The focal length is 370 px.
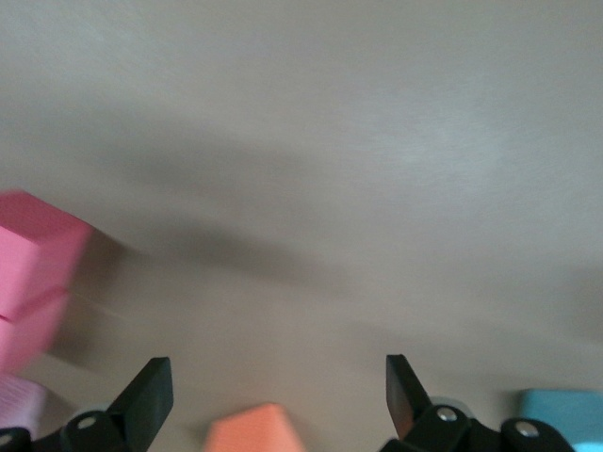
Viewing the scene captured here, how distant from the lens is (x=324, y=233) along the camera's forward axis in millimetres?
285

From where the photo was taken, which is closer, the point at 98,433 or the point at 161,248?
the point at 98,433

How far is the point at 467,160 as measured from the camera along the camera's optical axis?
10.63 inches

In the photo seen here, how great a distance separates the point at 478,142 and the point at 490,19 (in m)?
0.08

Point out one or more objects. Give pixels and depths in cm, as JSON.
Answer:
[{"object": "red blocks", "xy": [33, 274], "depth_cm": 24.7}]

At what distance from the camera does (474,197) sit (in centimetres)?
27.6

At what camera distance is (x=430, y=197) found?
0.907 ft

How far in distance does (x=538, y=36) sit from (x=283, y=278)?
0.832 ft

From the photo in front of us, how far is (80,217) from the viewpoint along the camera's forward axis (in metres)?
0.29

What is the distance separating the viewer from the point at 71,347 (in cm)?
31.2

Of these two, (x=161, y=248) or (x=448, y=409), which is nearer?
(x=448, y=409)

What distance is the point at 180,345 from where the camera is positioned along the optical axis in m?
0.31

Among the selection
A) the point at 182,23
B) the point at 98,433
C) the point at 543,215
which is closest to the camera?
the point at 98,433

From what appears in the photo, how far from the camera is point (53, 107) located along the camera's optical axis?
0.27 metres

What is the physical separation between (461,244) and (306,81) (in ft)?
0.56

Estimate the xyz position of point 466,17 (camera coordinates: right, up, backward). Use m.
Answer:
(0.113, 0.145, -0.250)

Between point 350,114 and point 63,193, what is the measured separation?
0.23 meters

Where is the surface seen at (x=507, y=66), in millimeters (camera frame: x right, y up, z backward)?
(144, 114, -256)
